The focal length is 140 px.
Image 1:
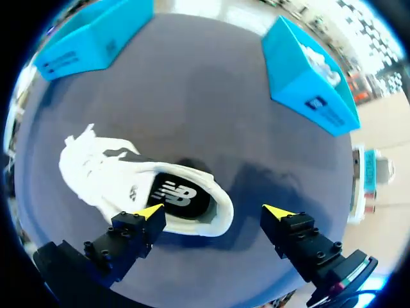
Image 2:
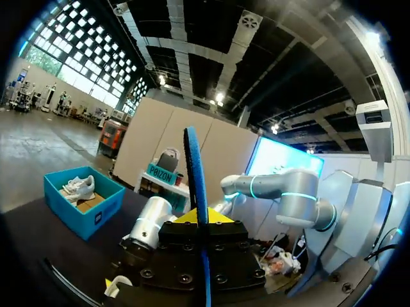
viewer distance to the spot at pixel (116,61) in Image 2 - 200 in
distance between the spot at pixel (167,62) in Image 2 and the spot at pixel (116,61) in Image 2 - 124 in
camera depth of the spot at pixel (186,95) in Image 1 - 9 in
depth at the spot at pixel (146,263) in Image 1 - 7 in
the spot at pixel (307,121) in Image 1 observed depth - 13 in
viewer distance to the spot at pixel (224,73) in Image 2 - 223 in
